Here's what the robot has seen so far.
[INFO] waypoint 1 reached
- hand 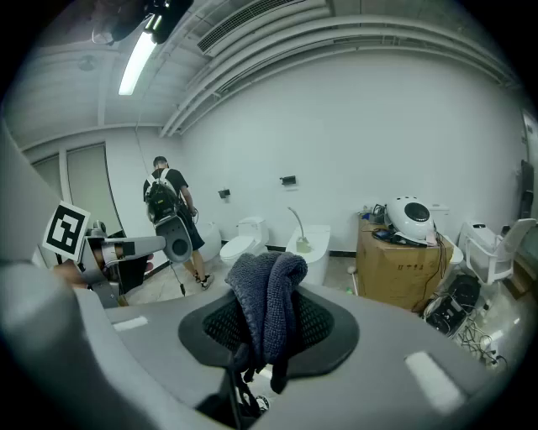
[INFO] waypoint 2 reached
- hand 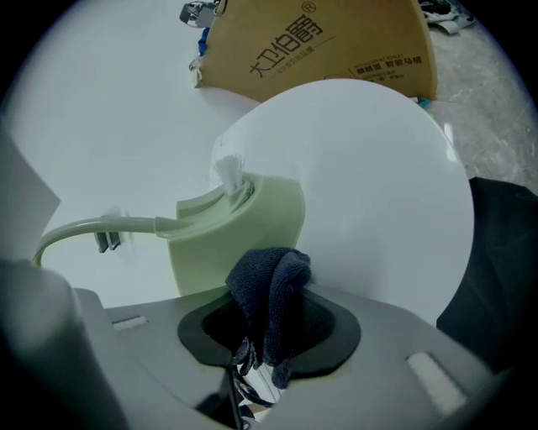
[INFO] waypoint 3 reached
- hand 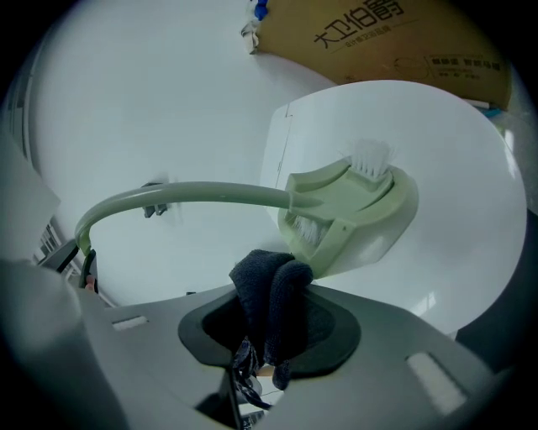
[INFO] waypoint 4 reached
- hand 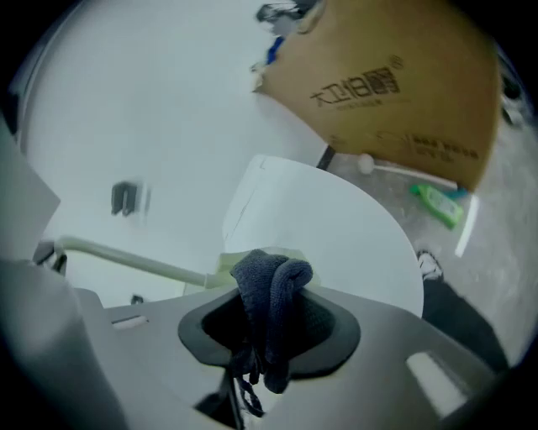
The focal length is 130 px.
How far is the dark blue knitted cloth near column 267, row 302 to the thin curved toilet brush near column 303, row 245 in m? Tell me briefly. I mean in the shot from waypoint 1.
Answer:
1.03 m
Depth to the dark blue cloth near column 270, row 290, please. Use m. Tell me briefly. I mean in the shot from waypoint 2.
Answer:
0.08 m or so.
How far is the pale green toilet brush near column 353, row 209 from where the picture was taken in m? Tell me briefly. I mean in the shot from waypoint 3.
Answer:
Maybe 0.09 m.
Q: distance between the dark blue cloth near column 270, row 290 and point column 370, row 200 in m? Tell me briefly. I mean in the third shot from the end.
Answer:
~0.09 m
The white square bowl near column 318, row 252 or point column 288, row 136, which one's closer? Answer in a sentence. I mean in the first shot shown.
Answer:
The white square bowl near column 318, row 252 is nearer.
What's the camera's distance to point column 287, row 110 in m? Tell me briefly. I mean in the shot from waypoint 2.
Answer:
Somewhere near 0.13 m.
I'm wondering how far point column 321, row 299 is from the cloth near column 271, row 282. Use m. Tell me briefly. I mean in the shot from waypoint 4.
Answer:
About 0.03 m, straight-line.
